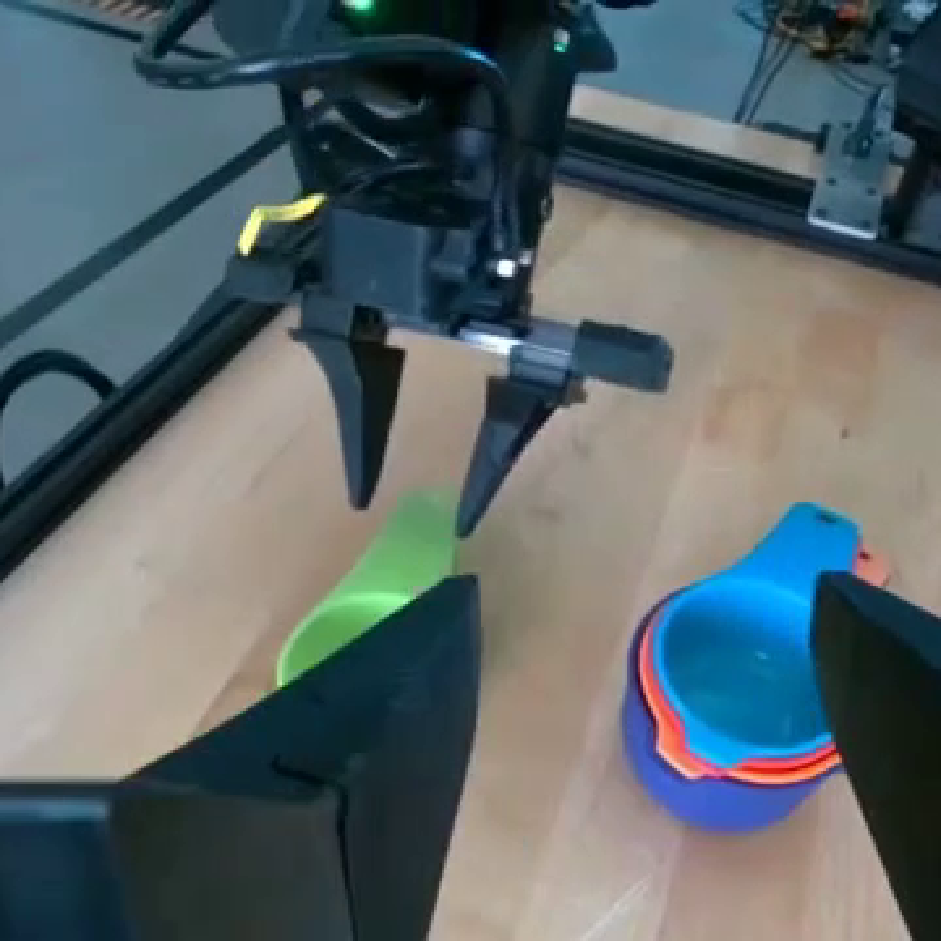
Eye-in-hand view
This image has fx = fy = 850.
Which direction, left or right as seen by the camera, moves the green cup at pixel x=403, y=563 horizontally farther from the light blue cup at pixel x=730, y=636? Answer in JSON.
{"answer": "left"}
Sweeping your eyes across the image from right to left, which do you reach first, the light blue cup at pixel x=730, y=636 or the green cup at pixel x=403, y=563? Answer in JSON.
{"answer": "the light blue cup"}
